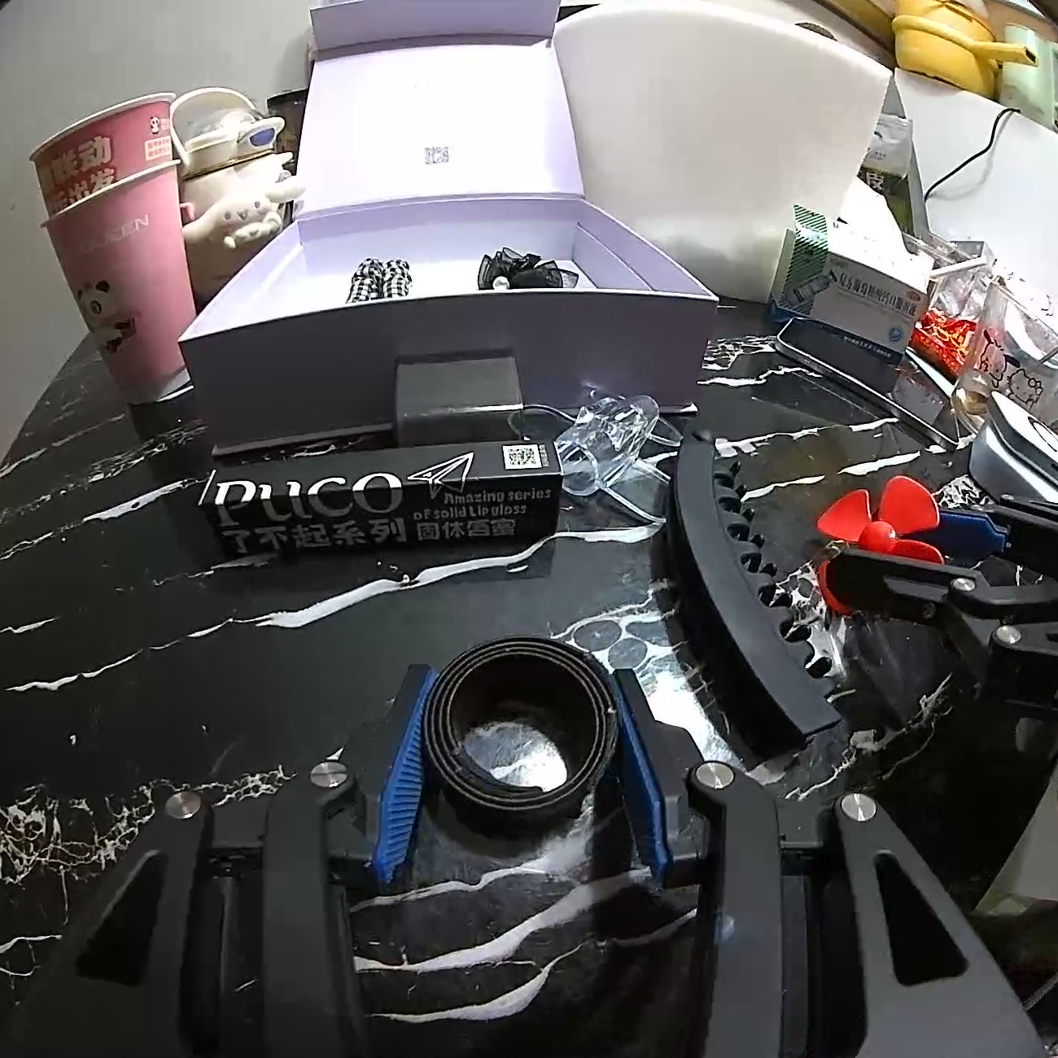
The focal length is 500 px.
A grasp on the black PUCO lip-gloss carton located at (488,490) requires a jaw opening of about 0.031 metres.
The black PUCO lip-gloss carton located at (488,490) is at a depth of 0.149 metres.
